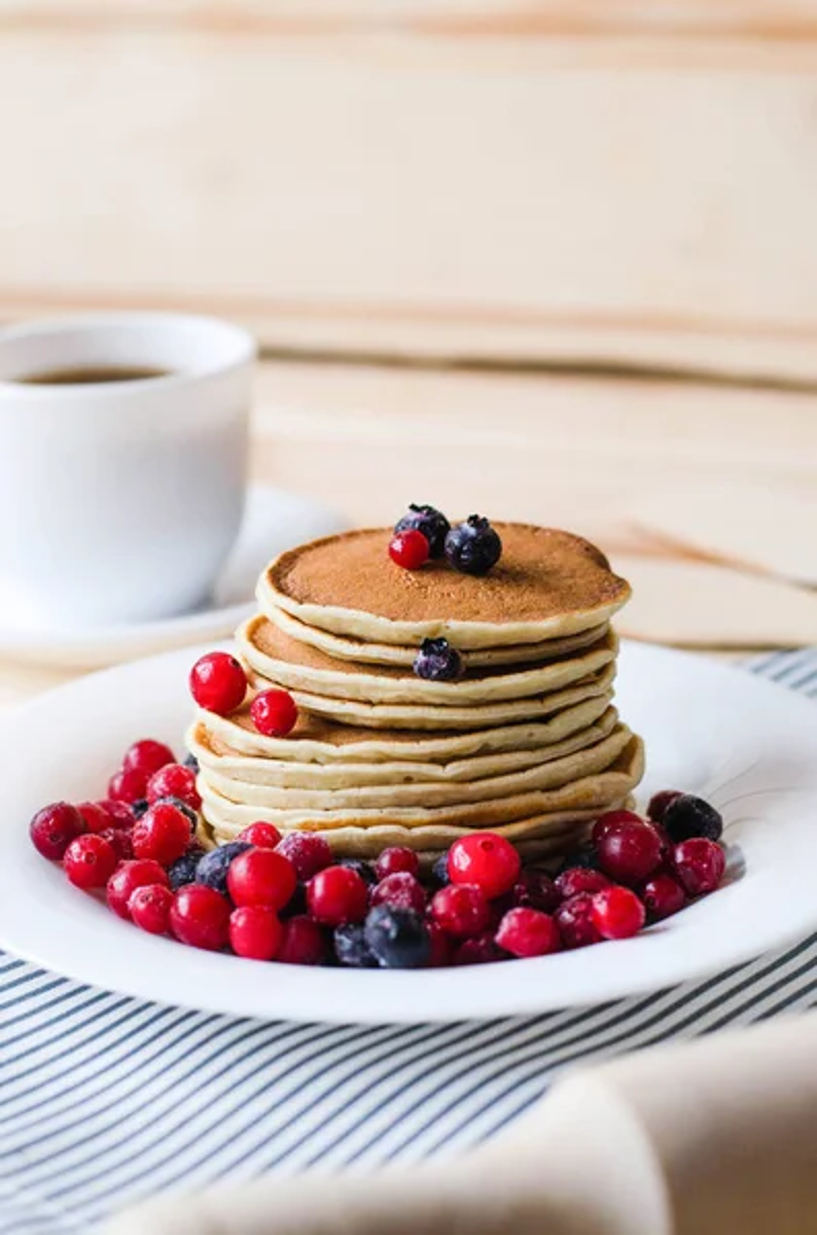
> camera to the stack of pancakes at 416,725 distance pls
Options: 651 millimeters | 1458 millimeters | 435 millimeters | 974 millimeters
651 millimeters
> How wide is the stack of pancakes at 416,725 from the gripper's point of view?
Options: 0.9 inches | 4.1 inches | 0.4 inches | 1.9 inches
4.1 inches
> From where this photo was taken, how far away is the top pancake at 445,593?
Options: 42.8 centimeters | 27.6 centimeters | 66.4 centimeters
66.4 centimeters
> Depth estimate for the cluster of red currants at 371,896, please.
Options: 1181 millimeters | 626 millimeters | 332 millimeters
626 millimeters
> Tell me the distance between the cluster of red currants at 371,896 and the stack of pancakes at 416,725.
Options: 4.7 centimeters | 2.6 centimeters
4.7 centimeters
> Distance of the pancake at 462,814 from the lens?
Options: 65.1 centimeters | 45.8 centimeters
65.1 centimeters
